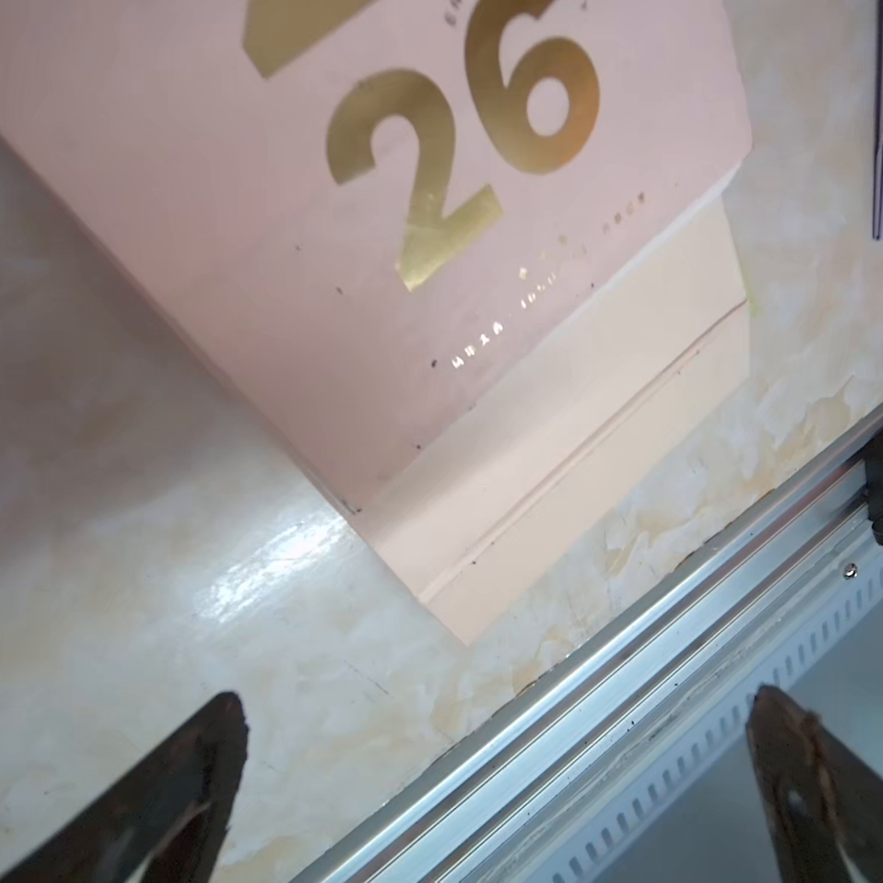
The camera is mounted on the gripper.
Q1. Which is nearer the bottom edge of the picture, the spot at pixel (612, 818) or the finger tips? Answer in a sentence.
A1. The spot at pixel (612, 818) is closer to the bottom edge than the finger tips.

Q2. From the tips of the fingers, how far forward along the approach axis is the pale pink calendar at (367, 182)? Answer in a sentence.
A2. Moving straight along its axis, the tool tip reaches the level of the pale pink calendar after 51mm.

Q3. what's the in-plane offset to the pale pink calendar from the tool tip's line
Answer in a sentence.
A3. Aligning the claw with the pale pink calendar in the gripper's own frame takes 25mm to the left and 85mm up.

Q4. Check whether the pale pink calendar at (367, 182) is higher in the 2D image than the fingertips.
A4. Yes.

